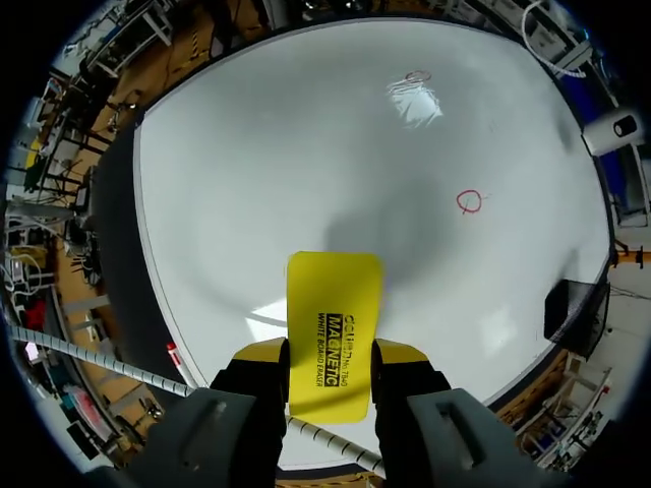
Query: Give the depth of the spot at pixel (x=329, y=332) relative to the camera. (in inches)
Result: 4.1 inches
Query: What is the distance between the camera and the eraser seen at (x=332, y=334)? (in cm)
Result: 10.4 centimeters
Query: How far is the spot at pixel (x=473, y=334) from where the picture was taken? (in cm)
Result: 17.8 centimeters
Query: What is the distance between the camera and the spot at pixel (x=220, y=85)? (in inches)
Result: 7.3 inches
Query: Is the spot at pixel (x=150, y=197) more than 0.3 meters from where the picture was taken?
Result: No
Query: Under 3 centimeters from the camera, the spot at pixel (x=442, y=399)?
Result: No
